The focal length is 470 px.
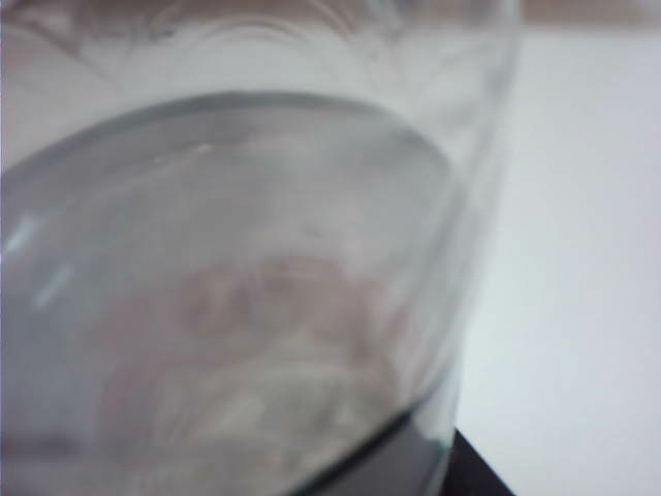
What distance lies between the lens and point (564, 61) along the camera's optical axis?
35.8cm

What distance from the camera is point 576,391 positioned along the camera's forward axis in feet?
0.572

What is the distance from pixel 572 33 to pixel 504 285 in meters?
0.293

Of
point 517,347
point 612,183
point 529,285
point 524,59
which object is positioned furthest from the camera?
point 524,59

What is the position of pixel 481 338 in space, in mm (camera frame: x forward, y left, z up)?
(192, -59, -38)

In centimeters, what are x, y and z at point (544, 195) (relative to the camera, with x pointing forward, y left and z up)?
(25.2, -11.1, 2.7)

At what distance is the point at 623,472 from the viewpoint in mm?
154

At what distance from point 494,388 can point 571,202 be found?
12.2 cm

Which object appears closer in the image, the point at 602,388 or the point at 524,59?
the point at 602,388

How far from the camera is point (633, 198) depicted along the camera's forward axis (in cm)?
24.6

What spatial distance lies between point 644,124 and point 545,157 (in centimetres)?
7.6

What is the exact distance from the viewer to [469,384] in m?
0.178

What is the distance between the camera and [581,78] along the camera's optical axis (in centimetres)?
33.9

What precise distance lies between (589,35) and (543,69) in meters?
0.078

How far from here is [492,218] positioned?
9.68 inches

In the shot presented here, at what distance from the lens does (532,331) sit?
0.634 ft

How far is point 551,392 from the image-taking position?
175 millimetres

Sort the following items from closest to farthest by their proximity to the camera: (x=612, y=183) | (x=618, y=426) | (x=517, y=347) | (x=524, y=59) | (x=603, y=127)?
(x=618, y=426) → (x=517, y=347) → (x=612, y=183) → (x=603, y=127) → (x=524, y=59)

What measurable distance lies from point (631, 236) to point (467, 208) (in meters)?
0.079

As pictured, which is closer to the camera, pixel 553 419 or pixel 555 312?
pixel 553 419

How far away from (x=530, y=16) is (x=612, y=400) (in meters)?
0.368

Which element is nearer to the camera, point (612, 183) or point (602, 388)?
point (602, 388)

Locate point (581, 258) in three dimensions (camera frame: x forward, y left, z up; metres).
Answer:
(0.219, -0.114, -0.006)
